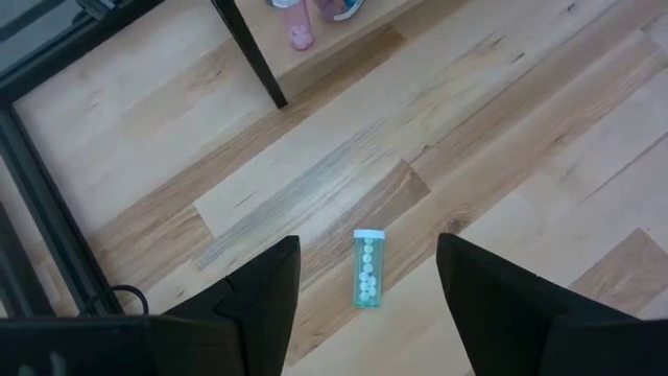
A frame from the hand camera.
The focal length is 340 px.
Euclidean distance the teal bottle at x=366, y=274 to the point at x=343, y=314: 42 millimeters.
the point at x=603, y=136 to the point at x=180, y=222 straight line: 404 millimeters.
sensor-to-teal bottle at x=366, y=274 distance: 285 millimeters.
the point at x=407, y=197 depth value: 310 millimeters.
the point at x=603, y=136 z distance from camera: 307 millimeters.
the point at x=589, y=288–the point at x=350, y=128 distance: 249 millimeters.
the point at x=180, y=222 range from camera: 323 millimeters.
